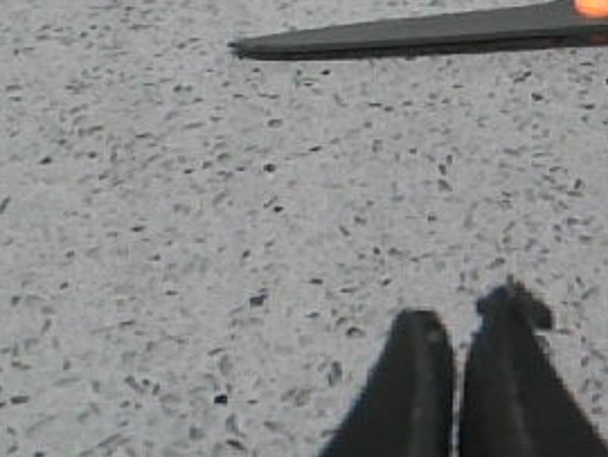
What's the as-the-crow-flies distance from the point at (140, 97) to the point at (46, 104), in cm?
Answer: 1.8
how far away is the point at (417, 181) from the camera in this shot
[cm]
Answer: 20.4
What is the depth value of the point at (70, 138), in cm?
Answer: 21.8
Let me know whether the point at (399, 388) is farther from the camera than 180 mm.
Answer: No
